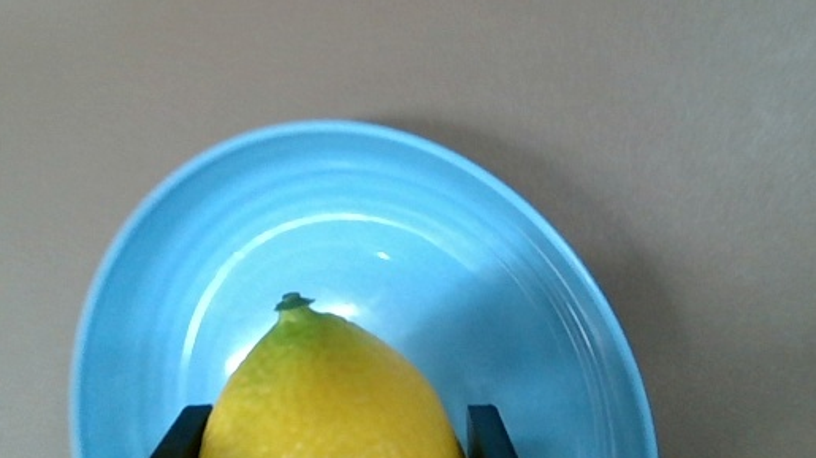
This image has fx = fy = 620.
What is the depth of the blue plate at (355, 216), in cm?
19.5
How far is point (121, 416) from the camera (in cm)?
20.8
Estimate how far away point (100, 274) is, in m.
0.20
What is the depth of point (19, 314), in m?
0.27
